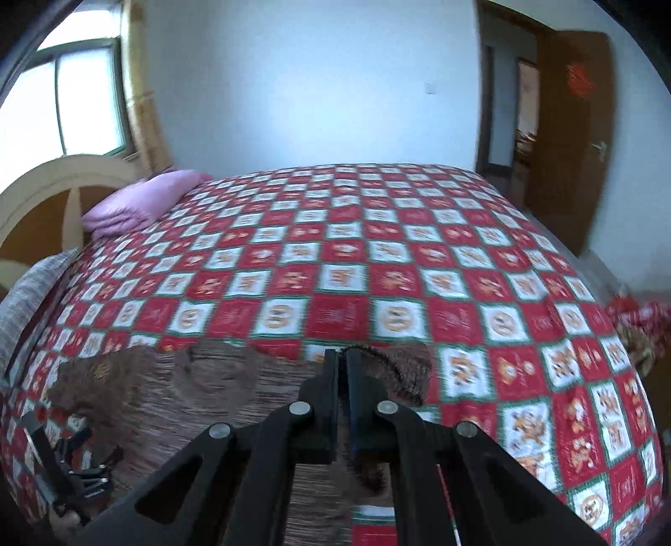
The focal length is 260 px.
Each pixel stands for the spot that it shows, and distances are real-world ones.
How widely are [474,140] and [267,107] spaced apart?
1.640 meters

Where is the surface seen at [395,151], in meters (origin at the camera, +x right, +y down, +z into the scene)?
(0.444, -1.059, 1.754)

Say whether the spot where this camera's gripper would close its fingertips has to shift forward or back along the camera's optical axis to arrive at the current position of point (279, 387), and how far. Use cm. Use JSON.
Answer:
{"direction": "forward", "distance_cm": 17.5}

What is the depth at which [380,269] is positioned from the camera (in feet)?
1.593

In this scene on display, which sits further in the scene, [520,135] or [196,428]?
[520,135]

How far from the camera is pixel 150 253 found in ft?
2.109

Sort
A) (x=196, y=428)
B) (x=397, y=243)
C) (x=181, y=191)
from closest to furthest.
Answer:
1. (x=196, y=428)
2. (x=397, y=243)
3. (x=181, y=191)

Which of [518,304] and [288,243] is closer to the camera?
[518,304]

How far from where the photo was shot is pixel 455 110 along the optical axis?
1.494 metres

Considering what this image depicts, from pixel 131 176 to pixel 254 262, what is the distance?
1353 millimetres

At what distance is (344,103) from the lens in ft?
4.982

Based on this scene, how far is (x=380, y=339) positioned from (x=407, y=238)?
29.5 centimetres

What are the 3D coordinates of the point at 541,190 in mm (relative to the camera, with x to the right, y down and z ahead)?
(2008, -971, 1801)

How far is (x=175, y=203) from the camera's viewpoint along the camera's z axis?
97.4 cm

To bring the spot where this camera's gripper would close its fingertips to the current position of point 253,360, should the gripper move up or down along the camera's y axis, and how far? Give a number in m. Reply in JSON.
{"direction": "down", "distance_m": 0.065}

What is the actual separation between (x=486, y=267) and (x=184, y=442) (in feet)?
2.013

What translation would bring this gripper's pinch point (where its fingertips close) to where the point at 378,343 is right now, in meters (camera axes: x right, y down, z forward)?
(0.058, 0.042, 0.233)

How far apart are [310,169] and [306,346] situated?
978mm

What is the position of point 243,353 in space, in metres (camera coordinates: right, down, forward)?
(-0.141, 0.096, 0.361)

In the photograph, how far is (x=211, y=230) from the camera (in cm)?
69.8

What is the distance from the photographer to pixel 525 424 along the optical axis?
0.234 m

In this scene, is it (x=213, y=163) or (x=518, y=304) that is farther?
(x=213, y=163)

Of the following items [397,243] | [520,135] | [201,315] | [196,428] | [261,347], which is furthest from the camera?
[520,135]

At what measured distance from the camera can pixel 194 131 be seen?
150.7 centimetres

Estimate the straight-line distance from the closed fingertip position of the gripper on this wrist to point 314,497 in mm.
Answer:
198

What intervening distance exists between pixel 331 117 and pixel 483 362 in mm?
1874

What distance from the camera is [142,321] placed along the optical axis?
1.389 feet
